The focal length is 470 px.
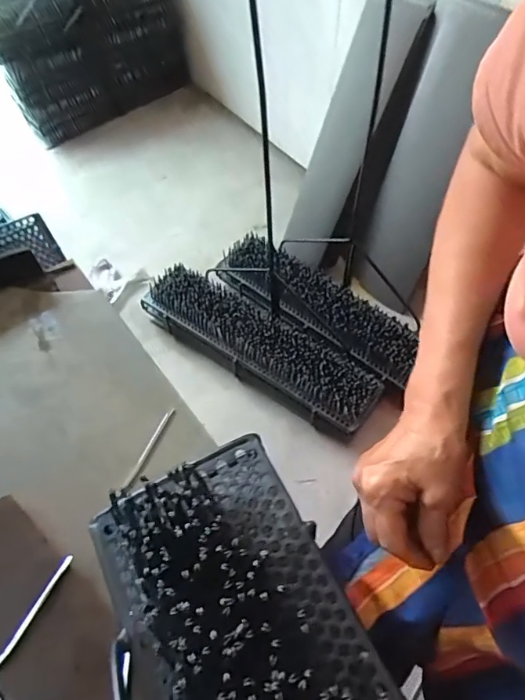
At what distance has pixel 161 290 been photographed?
1111mm

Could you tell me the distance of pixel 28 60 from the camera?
1.433m

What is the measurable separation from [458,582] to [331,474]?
58.3cm

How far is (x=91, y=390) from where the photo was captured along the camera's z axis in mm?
513

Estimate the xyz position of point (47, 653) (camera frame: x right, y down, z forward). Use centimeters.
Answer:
(-16.4, 23.1, 35.6)

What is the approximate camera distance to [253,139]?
1.601m

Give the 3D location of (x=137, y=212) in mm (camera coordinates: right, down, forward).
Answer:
(-397, -437, 1485)

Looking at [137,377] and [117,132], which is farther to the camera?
[117,132]

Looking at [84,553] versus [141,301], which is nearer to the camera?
[84,553]

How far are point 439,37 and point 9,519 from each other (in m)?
1.017

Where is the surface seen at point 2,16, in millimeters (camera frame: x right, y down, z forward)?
(-727, -934, 1310)

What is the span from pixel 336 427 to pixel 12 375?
24.67 inches

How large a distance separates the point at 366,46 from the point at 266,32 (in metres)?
0.236

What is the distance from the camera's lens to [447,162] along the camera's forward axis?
3.464 feet

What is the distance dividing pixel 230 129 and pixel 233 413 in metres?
1.097

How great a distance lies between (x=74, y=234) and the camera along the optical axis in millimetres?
1553

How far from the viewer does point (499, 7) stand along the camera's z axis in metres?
0.820

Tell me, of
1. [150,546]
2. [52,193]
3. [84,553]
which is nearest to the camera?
[150,546]

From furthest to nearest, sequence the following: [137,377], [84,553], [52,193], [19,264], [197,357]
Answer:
1. [52,193]
2. [197,357]
3. [19,264]
4. [137,377]
5. [84,553]

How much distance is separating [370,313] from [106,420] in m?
0.690

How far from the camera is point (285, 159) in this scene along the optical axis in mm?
1612

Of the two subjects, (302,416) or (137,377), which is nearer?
(137,377)

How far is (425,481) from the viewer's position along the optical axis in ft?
1.092
